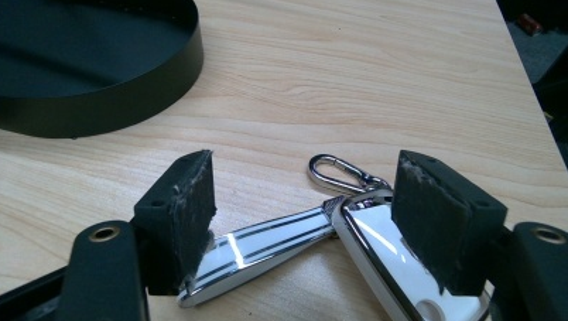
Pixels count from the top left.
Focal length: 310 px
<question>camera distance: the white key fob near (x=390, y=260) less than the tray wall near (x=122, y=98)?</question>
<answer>yes</answer>
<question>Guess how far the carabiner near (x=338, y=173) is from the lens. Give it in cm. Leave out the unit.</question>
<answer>17.3</answer>
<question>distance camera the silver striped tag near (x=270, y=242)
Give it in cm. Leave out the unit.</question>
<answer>12.7</answer>
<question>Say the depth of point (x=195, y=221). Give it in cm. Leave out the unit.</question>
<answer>8.2</answer>
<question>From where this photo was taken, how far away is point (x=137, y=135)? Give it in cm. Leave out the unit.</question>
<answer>18.1</answer>
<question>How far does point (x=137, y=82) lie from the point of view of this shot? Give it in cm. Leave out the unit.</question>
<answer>16.8</answer>
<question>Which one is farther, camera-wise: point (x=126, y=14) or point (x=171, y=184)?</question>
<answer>point (x=126, y=14)</answer>
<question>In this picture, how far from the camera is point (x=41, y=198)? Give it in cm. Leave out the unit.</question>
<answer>15.1</answer>
